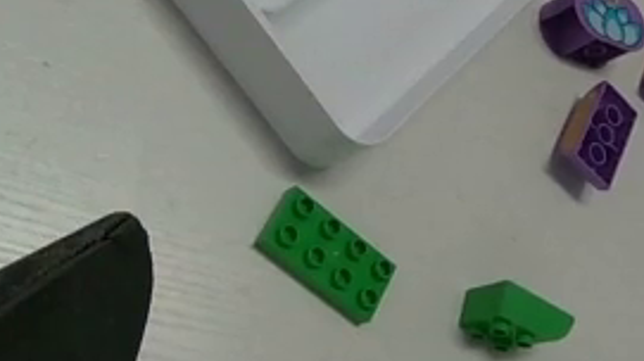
If the green brick at (x=507, y=314) were picked up and set down at the green lego at (x=305, y=241), it would have traveled across the image to the left.
Sliding the green lego at (x=305, y=241) over to the green brick at (x=507, y=314) would move it in the image in this vertical direction: down.
